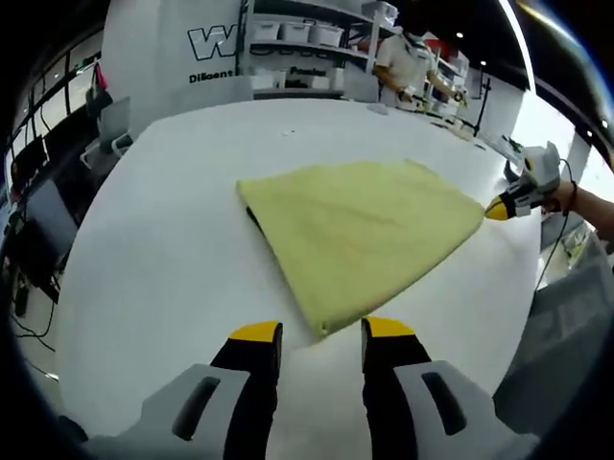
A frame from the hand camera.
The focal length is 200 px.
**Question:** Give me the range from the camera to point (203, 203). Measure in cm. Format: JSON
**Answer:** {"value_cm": 23.8}

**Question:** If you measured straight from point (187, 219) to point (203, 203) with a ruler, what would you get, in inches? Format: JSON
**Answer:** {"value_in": 1.3}

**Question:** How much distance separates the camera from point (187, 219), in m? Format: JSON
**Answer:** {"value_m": 0.215}

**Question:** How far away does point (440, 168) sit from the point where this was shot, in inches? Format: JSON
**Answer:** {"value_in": 16.5}

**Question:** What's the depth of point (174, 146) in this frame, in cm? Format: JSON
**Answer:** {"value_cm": 38.8}

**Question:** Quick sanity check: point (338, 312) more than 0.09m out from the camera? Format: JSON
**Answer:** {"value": true}

